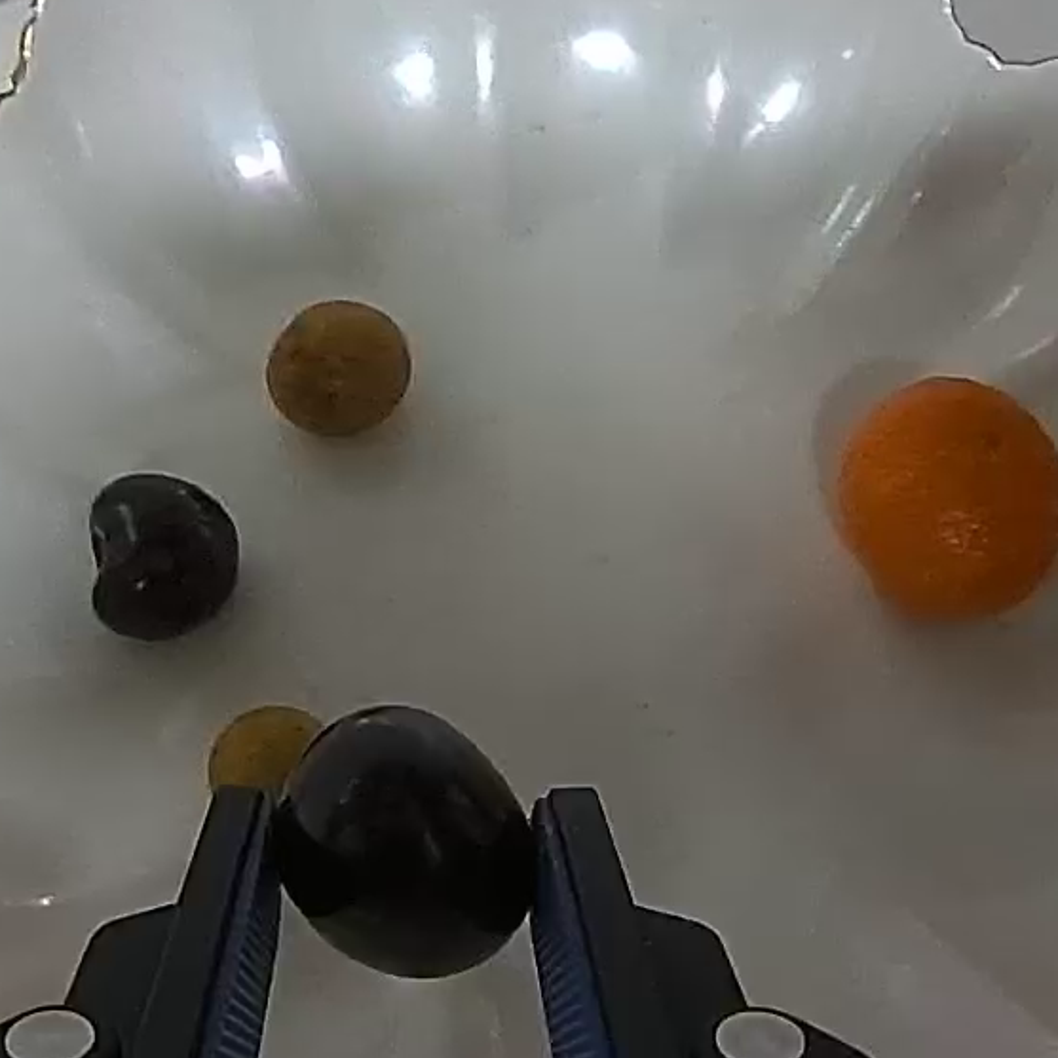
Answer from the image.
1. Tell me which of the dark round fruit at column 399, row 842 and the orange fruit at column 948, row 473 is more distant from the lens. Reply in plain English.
The more distant is the orange fruit.
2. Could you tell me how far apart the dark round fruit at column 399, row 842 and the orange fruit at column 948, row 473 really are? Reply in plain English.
Approximately 13.4 centimeters.
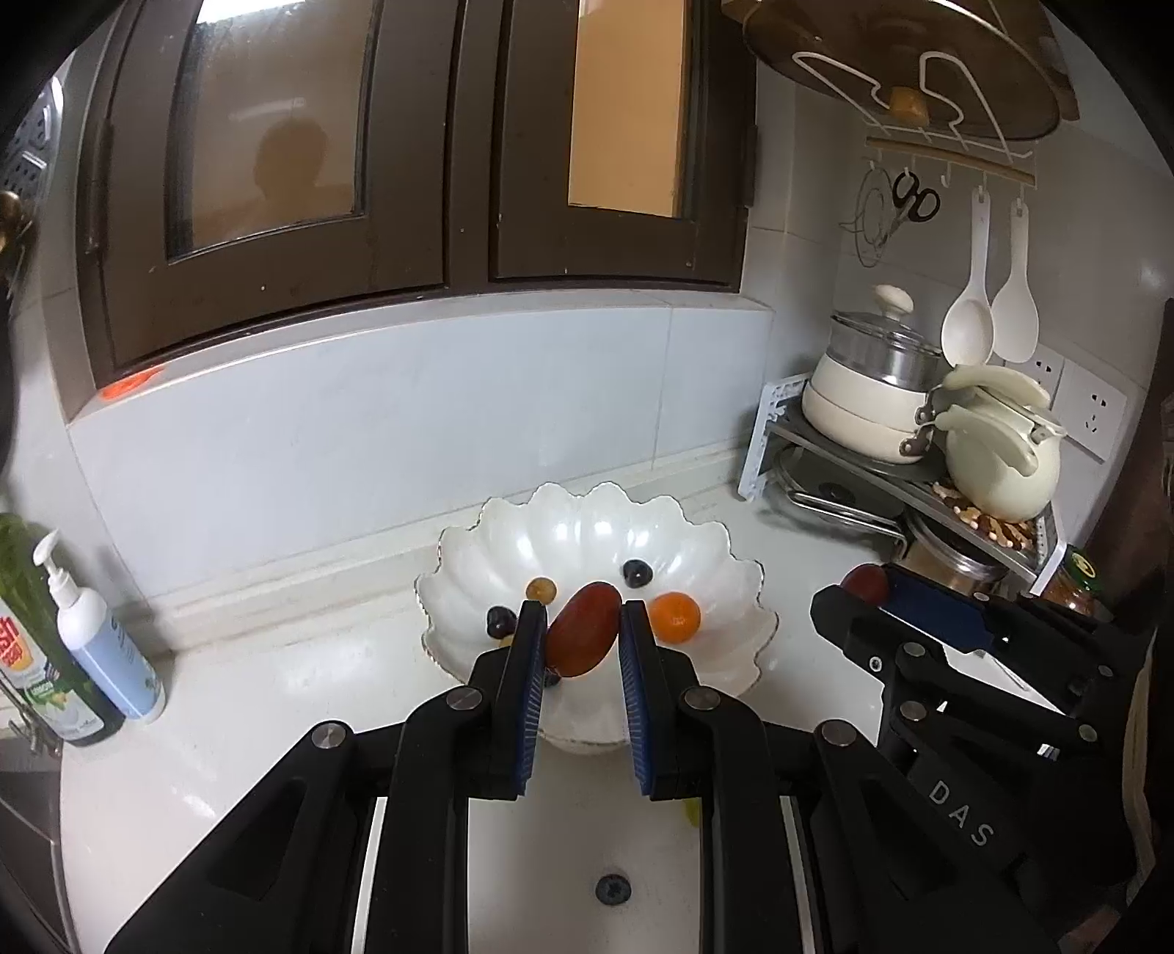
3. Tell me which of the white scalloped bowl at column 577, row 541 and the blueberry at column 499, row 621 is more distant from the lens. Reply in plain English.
The more distant is the white scalloped bowl.
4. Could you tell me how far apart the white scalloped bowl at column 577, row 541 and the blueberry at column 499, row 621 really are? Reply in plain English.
Approximately 12.9 centimeters.
